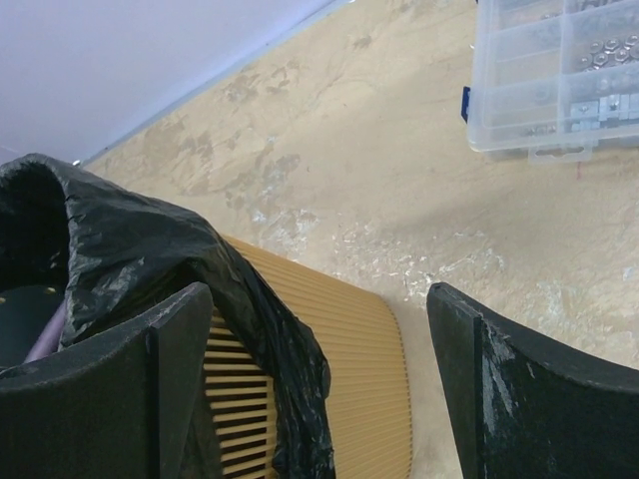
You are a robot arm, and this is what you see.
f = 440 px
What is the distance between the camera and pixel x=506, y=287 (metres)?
0.348m.
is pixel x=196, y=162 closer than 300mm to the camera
No.
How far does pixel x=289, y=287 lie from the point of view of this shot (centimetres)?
26.8cm.
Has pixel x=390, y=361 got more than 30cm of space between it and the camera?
Yes.
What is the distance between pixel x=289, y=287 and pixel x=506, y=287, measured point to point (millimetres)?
189mm.
